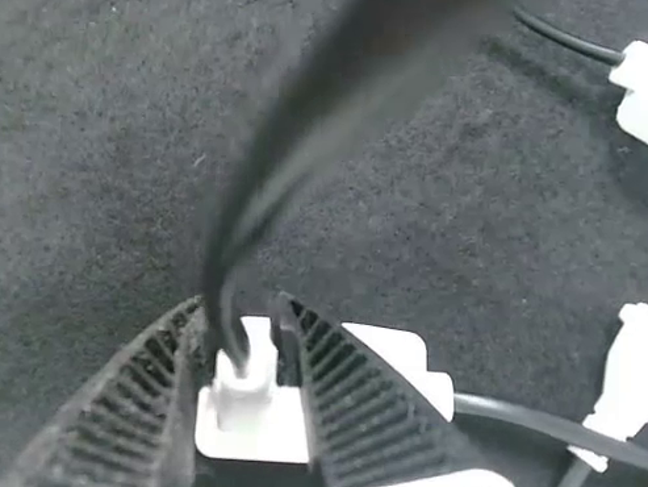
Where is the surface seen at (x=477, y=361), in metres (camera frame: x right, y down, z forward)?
(0.038, 0.029, 0.149)

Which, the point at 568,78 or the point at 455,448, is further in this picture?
the point at 568,78

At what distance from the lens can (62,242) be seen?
0.466 ft

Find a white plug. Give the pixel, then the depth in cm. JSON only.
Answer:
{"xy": [251, 403], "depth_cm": 12.1}

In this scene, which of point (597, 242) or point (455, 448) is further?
point (597, 242)

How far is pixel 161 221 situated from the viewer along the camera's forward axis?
0.145 meters

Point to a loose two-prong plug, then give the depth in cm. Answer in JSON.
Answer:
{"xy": [646, 370], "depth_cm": 14.2}

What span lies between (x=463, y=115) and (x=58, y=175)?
103 millimetres

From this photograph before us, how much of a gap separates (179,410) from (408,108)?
9.6cm

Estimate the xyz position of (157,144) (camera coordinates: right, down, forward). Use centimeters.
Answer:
(-4.2, -2.5, 14.8)

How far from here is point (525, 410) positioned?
0.478ft

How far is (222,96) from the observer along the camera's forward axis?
15.1 centimetres

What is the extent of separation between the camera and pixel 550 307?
152 millimetres

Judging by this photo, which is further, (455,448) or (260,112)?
(260,112)

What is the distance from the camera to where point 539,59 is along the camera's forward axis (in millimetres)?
160

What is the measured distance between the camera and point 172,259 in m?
0.144

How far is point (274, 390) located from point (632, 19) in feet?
0.445

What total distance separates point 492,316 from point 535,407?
0.078 ft

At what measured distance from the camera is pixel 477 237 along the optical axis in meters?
0.153
